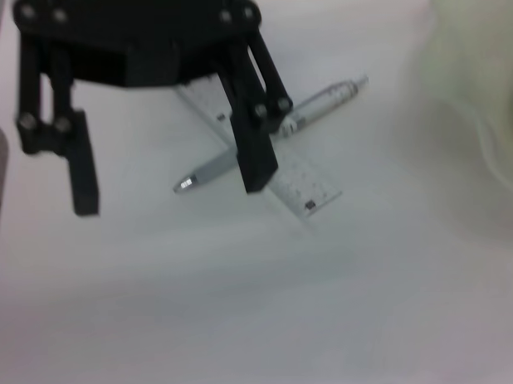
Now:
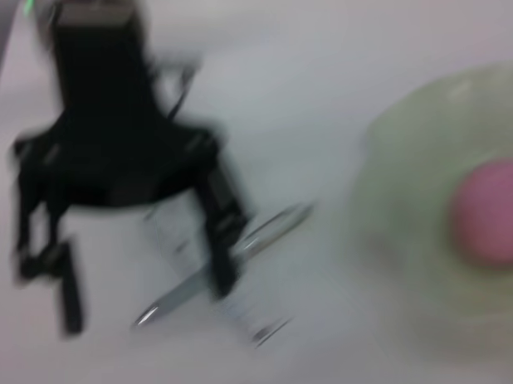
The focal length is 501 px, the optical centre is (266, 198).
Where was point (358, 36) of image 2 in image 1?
out of view
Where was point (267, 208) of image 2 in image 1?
[317, 79]
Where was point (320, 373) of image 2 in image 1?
[367, 250]
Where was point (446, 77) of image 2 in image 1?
out of view
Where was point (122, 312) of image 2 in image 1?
[160, 179]
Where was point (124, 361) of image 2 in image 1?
[164, 227]
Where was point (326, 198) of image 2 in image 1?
[384, 70]
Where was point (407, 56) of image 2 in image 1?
out of view
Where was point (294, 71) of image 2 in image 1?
out of view
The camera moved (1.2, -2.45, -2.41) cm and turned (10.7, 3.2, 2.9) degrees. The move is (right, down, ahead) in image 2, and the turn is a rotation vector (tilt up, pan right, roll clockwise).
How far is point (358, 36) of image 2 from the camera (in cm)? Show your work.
Same point in image 1: out of view, so can't triangulate
Depth ≈ 49.2 cm
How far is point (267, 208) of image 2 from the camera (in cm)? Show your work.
Same point in image 1: (317, 79)
Lens distortion: small
With the camera's turn undone = (317, 79) rotated by (-10.7, -3.2, -2.9) degrees = (284, 173)
Shift in y = 173 − 208 = -35 px
Pixels from centre = 173 − 198 = -25 px
Depth = (focal length × move down − pixels from centre × move ahead) ÷ shift = (501 × (-2.45) − (-25) × (-2.41)) ÷ (-35) = (-1227.45 − 60.25) ÷ (-35) = -1287.7 ÷ (-35) = 36.8 cm
